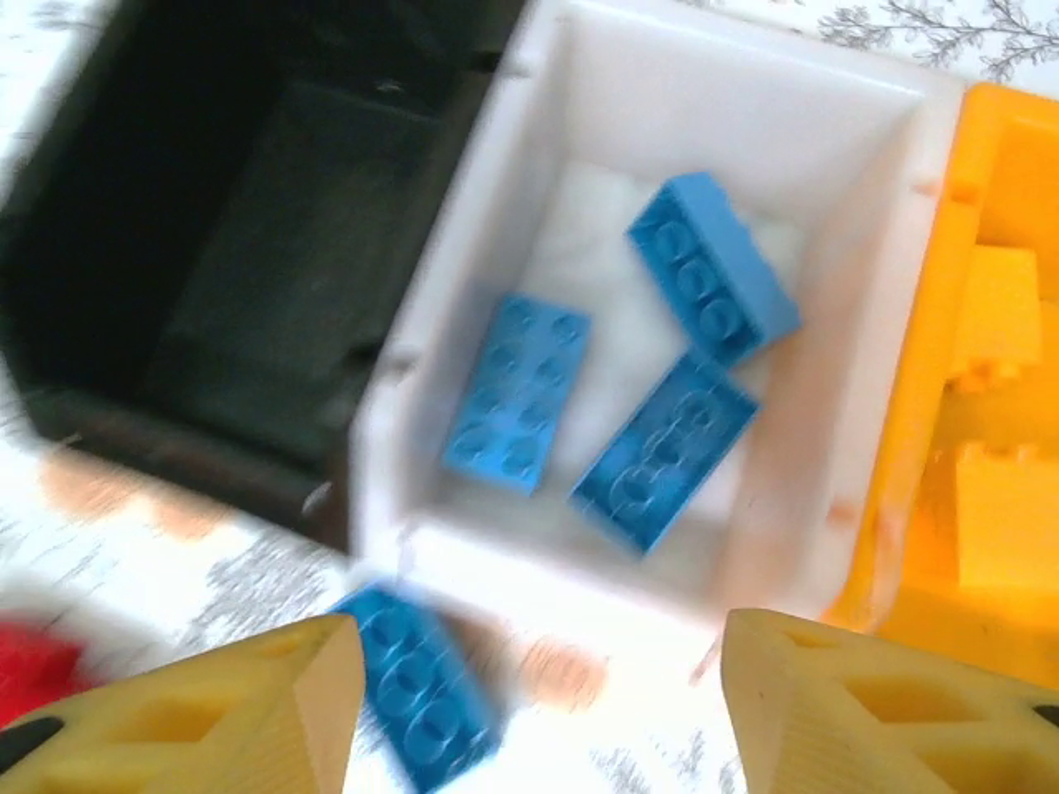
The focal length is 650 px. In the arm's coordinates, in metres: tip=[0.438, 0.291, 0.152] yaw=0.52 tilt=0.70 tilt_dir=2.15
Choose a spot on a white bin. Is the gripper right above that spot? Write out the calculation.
White bin: at (422, 381)
Spot straight below the gripper: (554, 606)
Offset right in the image ≈ -0.032 m
Offset up in the image ≈ 0.057 m
Image right, in the arm's axes = (cos(yaw), sin(yaw)) = (cos(0.52), sin(0.52)) = (0.868, 0.497)
Image up, in the arm's axes = (-sin(yaw), cos(yaw)) = (-0.497, 0.868)
Move = offset right · image right + offset up · image up = -0.032 · (0.868, 0.497) + 0.057 · (-0.497, 0.868) = (-0.056, 0.034) m
Goal = tip + move = (0.438, 0.291) + (-0.056, 0.034) = (0.382, 0.325) m
Distance to move = √((-0.056)² + 0.034²) = 0.066 m
Lined up (within 0.02 m)? 0.066 ≥ 0.02, so no
